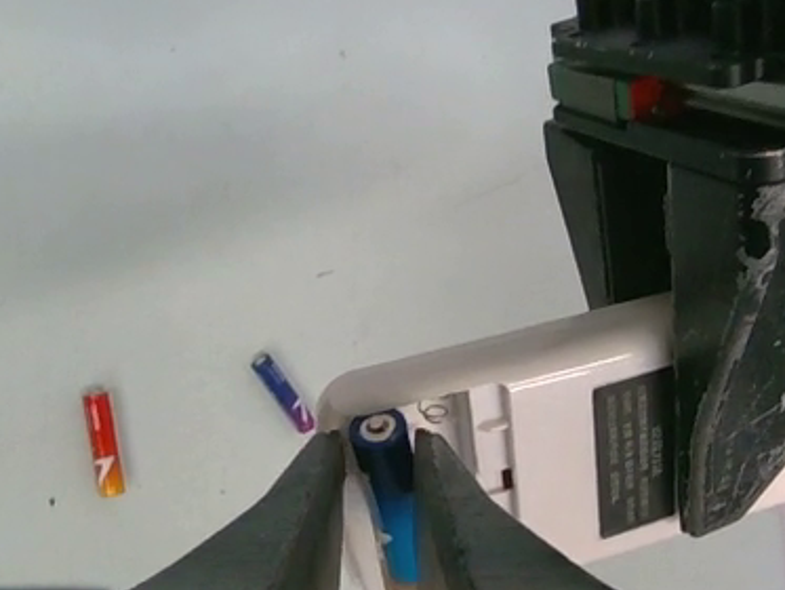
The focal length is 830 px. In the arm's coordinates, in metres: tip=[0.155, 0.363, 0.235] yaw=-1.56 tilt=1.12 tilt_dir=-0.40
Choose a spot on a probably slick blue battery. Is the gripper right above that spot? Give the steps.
Probably slick blue battery: pixel (381, 445)
Going straight down, the gripper lands at: (373, 444)
Offset right in the image ≈ -0.001 m
Offset up in the image ≈ 0.000 m
Image right, in the arm's axes = (cos(yaw), sin(yaw)) = (cos(-1.56), sin(-1.56)) = (0.011, -1.000)
Image up, in the arm's axes = (-sin(yaw), cos(yaw)) = (1.000, 0.011)
Move = offset right × image right + offset up × image up = -0.001 × (0.011, -1.000) + 0.000 × (1.000, 0.011) = (0.000, 0.001) m
New position = tip + move = (0.155, 0.363) + (0.000, 0.001) = (0.155, 0.364) m
Length of the move = √(0.000² + 0.001²) = 0.001 m
Lined up (within 0.02 m)? 0.001 < 0.02, so yes
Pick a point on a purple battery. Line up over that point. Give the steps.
Purple battery: pixel (274, 378)
Going straight down, the gripper lands at: (373, 444)
Offset right in the image ≈ 0.120 m, after correcting for the viewing angle (in raw pixels, the point is left of the landing spot)
Offset up in the image ≈ 0.024 m
Image right, in the arm's axes = (cos(yaw), sin(yaw)) = (cos(-1.56), sin(-1.56)) = (0.011, -1.000)
Image up, in the arm's axes = (-sin(yaw), cos(yaw)) = (1.000, 0.011)
Move = offset right × image right + offset up × image up = 0.120 × (0.011, -1.000) + 0.024 × (1.000, 0.011) = (0.025, -0.120) m
New position = tip + move = (0.155, 0.363) + (0.025, -0.120) = (0.180, 0.243) m
Length of the move = √(0.025² + (-0.120)²) = 0.123 m
Already lined up (within 0.02 m)? 0.123 ≥ 0.02, so no
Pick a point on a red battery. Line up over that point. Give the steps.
Red battery: pixel (110, 483)
Going straight down, the gripper lands at: (373, 444)
Offset right in the image ≈ 0.042 m, after correcting for the viewing angle (in raw pixels, the point is left of the landing spot)
Offset up in the image ≈ -0.023 m
Image right, in the arm's axes = (cos(yaw), sin(yaw)) = (cos(-1.56), sin(-1.56)) = (0.011, -1.000)
Image up, in the arm's axes = (-sin(yaw), cos(yaw)) = (1.000, 0.011)
Move = offset right × image right + offset up × image up = 0.042 × (0.011, -1.000) + (-0.023) × (1.000, 0.011) = (-0.023, -0.042) m
New position = tip + move = (0.155, 0.363) + (-0.023, -0.042) = (0.132, 0.321) m
Length of the move = √((-0.023)² + (-0.042)²) = 0.048 m
Already lined up (within 0.02 m)? 0.048 ≥ 0.02, so no
